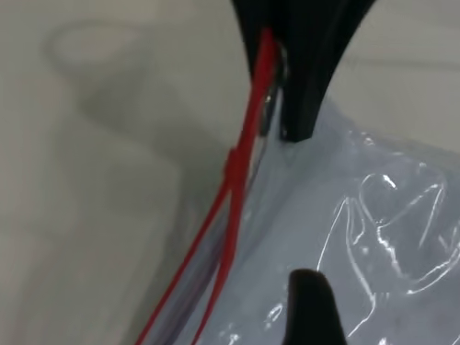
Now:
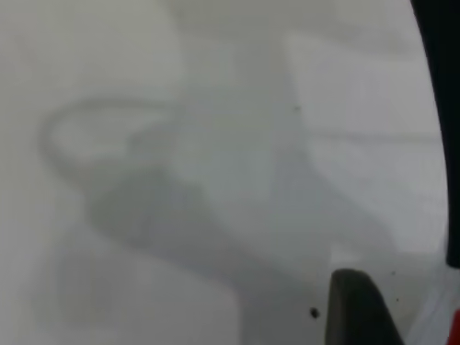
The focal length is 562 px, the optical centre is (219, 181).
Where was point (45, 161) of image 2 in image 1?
[28, 100]
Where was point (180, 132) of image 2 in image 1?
[133, 78]
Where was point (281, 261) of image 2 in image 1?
[206, 176]
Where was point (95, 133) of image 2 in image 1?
[66, 79]
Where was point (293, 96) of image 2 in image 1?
[228, 46]
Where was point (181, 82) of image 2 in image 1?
[136, 36]
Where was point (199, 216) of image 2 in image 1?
[144, 142]
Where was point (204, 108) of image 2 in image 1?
[154, 57]
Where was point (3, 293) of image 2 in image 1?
out of view
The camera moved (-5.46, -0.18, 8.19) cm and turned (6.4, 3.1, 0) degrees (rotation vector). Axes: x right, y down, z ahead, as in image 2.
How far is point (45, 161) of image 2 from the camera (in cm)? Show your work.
In image 1: (28, 100)
Lens distortion: small
Without the rotation = (28, 100) rotated by (-6.4, -3.1, 0) degrees = (-5, 162)
Shift in x = -5 - 45 = -50 px
Pixels from centre = -5 - 219 = -224 px
Depth = (focal length * move right - pixels from centre * move ahead) / shift = (562 * (-5.46) - (-224) * 8.19) / (-50) = (-3068.52 - (-1834.56)) / (-50) = -1233.96 / (-50) = 24.7 cm
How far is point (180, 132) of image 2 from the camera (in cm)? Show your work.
In image 1: (133, 78)
Lens distortion: small
Without the rotation = (133, 78) rotated by (-6.4, -3.1, 0) degrees = (103, 141)
Shift in x = 103 - 180 = -77 px
Pixels from centre = 103 - 219 = -116 px
Depth = (focal length * move right - pixels from centre * move ahead) / shift = (562 * (-5.46) - (-116) * 8.19) / (-77) = (-3068.52 - (-950.04)) / (-77) = -2118.48 / (-77) = 27.5 cm
